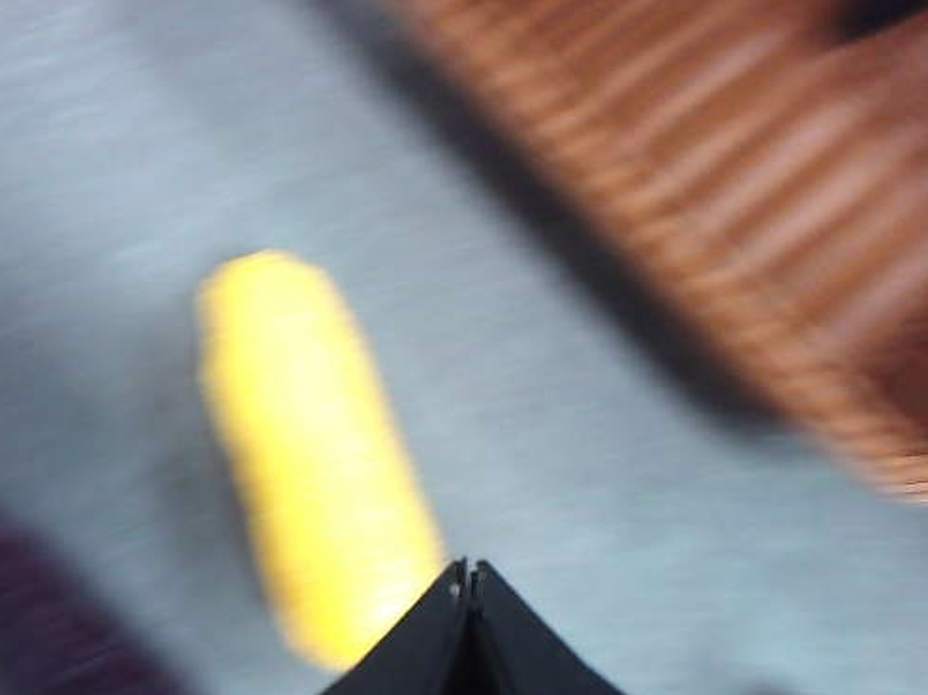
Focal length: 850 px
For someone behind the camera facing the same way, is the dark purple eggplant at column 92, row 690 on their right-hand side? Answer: No.
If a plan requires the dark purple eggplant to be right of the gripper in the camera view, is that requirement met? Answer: No.
